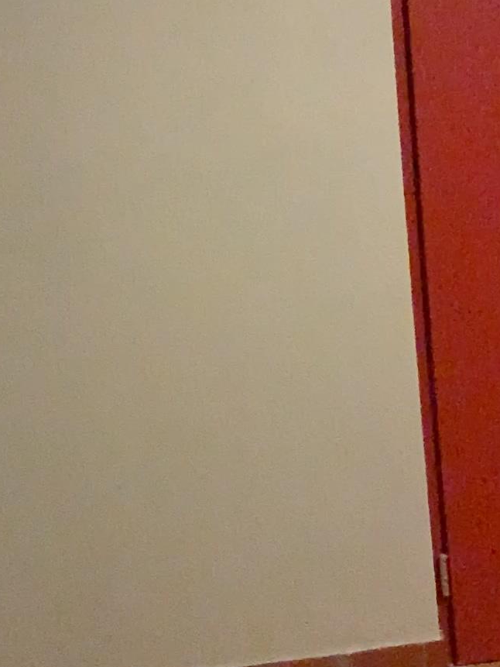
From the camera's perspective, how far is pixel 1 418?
3084 millimetres

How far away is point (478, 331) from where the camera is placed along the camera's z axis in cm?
324

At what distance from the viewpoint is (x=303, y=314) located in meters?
3.14

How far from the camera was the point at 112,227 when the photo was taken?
305cm

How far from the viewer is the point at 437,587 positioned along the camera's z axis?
10.9ft

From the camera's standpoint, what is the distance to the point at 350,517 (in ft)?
10.6

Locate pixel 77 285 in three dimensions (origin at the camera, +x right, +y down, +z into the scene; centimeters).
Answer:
(-43, -12, 307)

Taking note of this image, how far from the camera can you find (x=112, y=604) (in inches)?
126

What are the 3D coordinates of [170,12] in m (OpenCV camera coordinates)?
(-0.19, -0.78, 3.00)

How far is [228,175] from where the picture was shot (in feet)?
10.1

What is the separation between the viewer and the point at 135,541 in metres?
3.17

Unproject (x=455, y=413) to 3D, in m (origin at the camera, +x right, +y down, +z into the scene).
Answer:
(0.54, 0.21, 3.27)
